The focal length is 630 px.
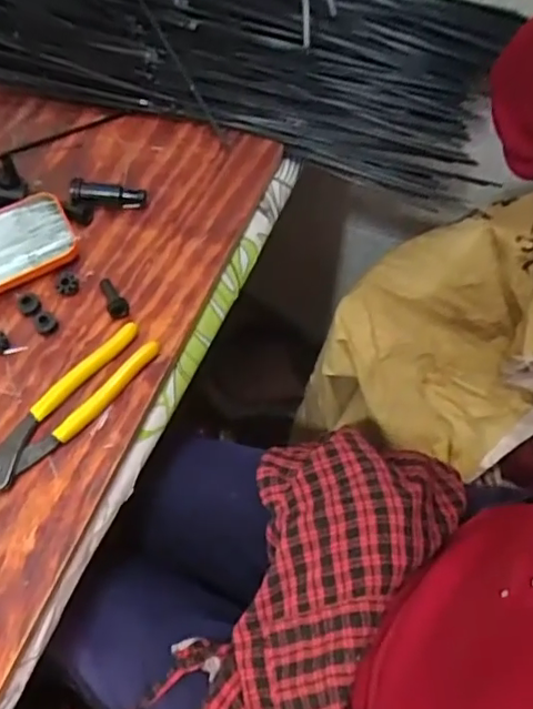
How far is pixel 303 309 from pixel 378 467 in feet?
2.58

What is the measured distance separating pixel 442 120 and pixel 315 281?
60.2cm

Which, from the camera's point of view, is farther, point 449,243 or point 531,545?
point 449,243

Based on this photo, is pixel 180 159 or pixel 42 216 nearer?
pixel 42 216

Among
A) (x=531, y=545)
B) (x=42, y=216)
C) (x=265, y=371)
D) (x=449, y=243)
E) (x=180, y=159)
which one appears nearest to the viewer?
(x=531, y=545)

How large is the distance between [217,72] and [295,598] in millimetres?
501

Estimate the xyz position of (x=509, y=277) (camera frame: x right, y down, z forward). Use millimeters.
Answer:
(279, -86, 784)

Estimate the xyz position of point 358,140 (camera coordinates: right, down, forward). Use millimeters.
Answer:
(84, -202, 635)

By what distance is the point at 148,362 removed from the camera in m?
0.49

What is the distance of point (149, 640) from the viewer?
514mm

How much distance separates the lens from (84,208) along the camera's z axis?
56.9 centimetres

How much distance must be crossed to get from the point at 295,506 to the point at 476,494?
163 mm

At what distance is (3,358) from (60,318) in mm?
58

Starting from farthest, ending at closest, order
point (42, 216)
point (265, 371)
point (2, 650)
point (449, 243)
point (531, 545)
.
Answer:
point (265, 371) → point (449, 243) → point (42, 216) → point (2, 650) → point (531, 545)

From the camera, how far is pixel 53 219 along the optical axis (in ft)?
1.82

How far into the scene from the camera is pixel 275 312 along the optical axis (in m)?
1.27

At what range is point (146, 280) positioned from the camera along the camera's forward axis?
1.762 ft

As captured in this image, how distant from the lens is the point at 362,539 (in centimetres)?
46.9

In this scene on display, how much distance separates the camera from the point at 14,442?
1.486 feet

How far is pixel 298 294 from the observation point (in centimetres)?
125.1

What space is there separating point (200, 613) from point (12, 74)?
1.847 ft

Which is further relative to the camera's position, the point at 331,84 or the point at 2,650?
the point at 331,84

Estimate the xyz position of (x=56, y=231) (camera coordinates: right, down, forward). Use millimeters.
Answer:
(-186, -108, 547)
